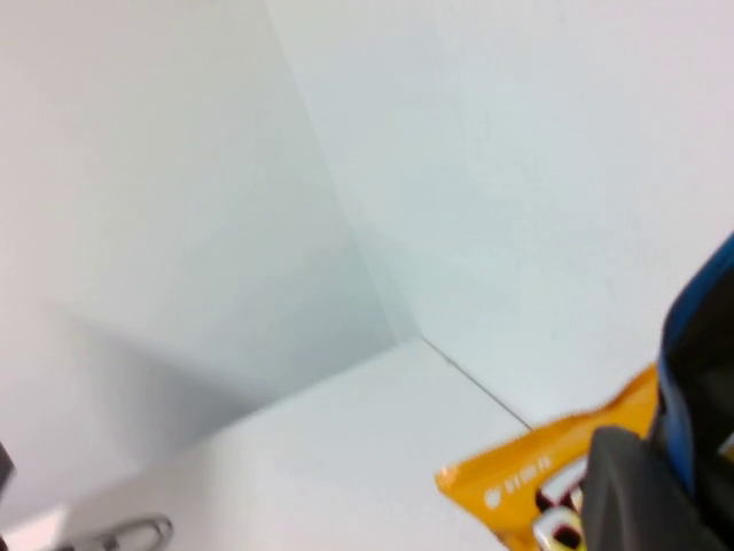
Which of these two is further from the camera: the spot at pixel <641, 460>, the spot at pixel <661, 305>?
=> The spot at pixel <661, 305>.
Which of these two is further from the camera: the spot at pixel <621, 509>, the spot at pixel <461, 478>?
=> The spot at pixel <461, 478>.
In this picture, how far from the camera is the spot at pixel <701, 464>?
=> 10.0 centimeters.
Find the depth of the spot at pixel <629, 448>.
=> 10.5 centimeters.
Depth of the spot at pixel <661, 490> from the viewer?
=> 9.3 centimeters.
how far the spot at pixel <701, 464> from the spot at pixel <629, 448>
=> 1.0 centimeters.
